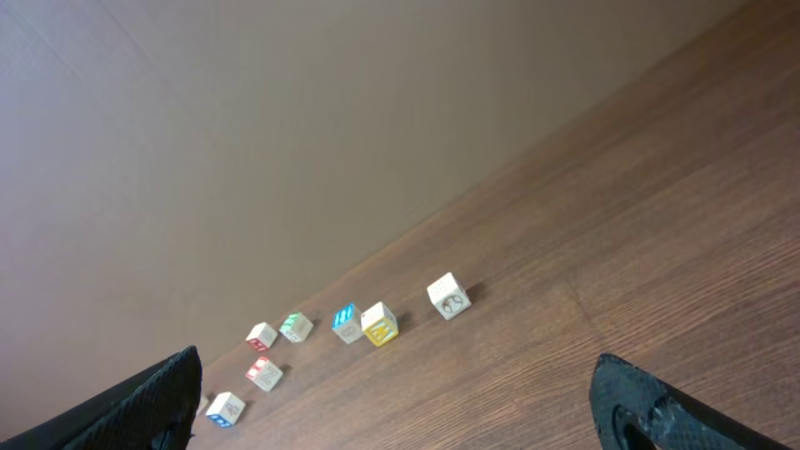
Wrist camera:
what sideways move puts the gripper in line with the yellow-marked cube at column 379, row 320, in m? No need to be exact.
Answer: Left 0.02 meters
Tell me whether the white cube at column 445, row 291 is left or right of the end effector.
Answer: Right
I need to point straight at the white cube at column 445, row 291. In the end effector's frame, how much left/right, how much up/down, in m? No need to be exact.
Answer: Right 0.05 meters; down 0.16 meters
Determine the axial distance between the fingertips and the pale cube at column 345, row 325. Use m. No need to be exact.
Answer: Roughly 0.31 meters
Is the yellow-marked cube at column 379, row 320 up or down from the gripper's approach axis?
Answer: Down
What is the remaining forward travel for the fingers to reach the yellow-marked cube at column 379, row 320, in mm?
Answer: Roughly 282 millimeters
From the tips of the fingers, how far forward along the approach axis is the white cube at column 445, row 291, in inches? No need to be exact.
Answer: Roughly 10 inches
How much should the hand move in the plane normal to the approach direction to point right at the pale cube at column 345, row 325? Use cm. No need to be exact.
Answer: Left 6 centimeters; down 24 centimeters
